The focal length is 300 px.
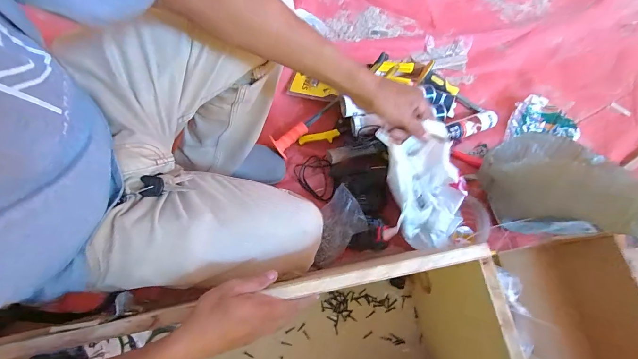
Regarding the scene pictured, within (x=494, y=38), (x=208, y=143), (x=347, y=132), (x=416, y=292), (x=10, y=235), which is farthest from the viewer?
(x=494, y=38)

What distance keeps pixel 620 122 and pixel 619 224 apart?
1.709ft

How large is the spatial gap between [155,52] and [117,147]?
135mm

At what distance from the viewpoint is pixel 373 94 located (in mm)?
390

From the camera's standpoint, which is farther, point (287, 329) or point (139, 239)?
point (287, 329)

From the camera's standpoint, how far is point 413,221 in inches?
25.29

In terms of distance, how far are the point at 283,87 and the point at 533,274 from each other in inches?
27.94

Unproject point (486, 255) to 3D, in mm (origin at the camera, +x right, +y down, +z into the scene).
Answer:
(216, 99, 387)

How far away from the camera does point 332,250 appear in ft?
2.168

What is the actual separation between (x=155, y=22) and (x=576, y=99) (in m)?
0.998

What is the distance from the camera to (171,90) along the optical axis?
16.55 inches

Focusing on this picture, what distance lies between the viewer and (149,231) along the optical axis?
15.12 inches

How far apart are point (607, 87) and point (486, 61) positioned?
309mm

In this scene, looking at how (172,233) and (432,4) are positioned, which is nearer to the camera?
(172,233)

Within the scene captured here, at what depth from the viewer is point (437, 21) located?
89.4 cm

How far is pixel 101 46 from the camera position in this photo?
1.281 feet

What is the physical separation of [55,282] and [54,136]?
0.246 meters

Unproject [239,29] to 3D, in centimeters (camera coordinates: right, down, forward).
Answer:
(-9.4, -17.5, 35.2)

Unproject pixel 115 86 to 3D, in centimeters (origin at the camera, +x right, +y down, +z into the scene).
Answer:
(-27.3, -12.5, 40.2)

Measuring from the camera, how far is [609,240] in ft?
1.701

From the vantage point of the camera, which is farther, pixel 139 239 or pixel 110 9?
pixel 139 239

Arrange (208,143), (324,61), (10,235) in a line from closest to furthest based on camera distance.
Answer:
1. (10,235)
2. (324,61)
3. (208,143)

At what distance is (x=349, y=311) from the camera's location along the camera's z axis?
2.176 feet
